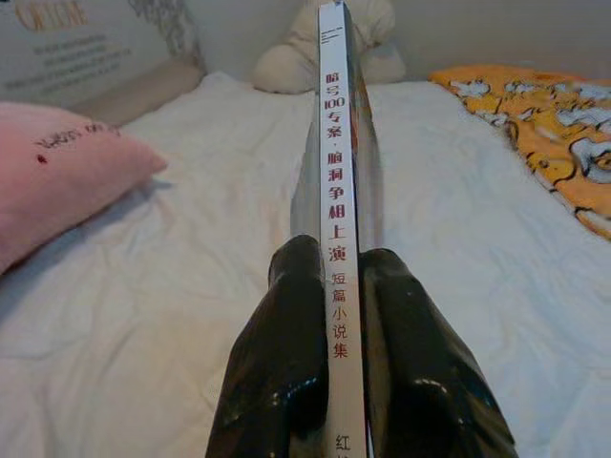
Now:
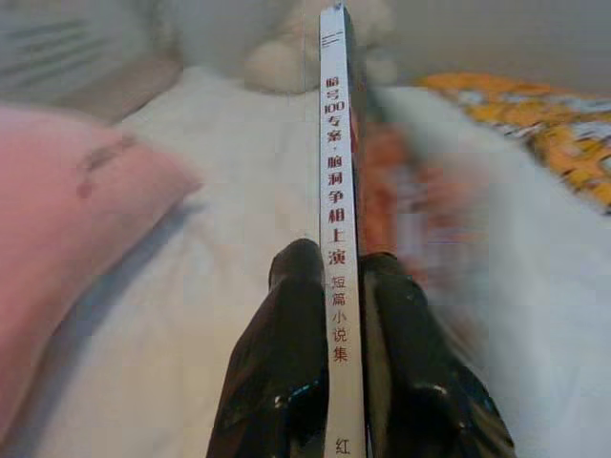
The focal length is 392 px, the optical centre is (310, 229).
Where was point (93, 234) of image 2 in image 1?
[42, 192]
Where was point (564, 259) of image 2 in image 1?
[485, 229]
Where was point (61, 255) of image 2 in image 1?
[10, 204]
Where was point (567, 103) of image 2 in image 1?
[580, 91]
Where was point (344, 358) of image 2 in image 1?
moved
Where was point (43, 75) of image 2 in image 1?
[62, 83]
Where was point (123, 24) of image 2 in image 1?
[144, 38]
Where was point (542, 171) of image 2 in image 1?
[514, 154]
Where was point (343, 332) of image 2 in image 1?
moved
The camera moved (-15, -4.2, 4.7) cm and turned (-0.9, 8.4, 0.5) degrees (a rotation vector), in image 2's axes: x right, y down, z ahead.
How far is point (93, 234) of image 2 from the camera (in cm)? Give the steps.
In image 1: (42, 192)
Lens distortion: small
Without the rotation = (42, 192) rotated by (0.9, -8.4, -0.5) degrees = (-53, 184)
Parallax in x = -53 - 93 = -146 px
Pixels from centre = -53 - 310 = -363 px
Depth = (focal length * move right - pixels from centre * move ahead) / parallax = (392 * (-15) - (-363) * 4.7) / (-146) = (-5880 - (-1706.1)) / (-146) = -4173.9 / (-146) = 28.6 cm
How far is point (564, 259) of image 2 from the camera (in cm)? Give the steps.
In image 1: (485, 229)
Lens distortion: small
Without the rotation = (485, 229) rotated by (0.9, -8.4, -0.5) degrees = (420, 222)
Parallax in x = 420 - 564 = -144 px
Pixels from centre = 420 - 310 = 110 px
Depth = (focal length * move right - pixels from centre * move ahead) / parallax = (392 * (-15) - 110 * 4.7) / (-144) = (-5880 - 517) / (-144) = -6397 / (-144) = 44.4 cm
